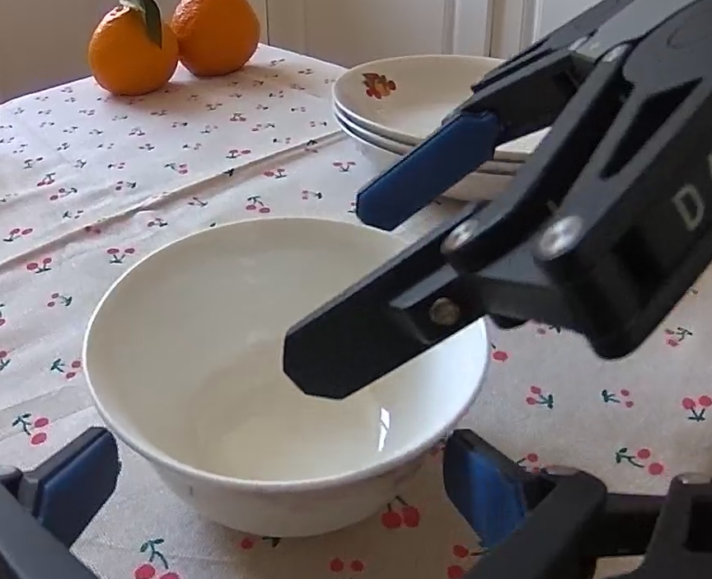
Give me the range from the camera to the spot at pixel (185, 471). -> 4.7 inches.
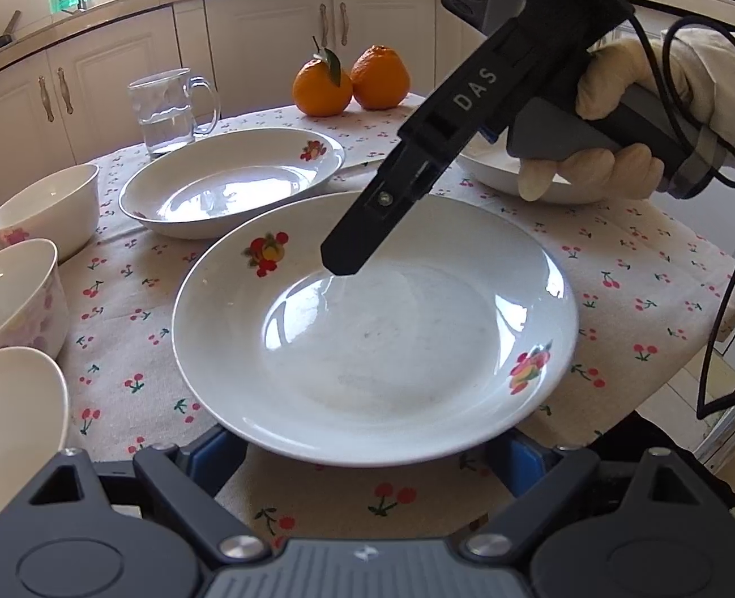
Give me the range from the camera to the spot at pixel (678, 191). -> 6.8 inches.
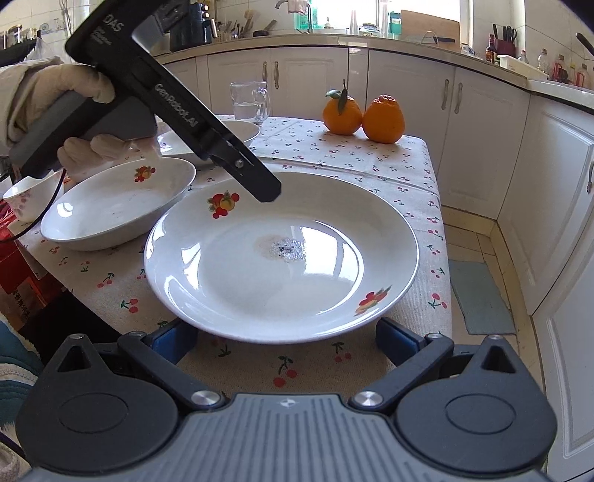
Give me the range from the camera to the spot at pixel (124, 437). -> 1.5 inches.
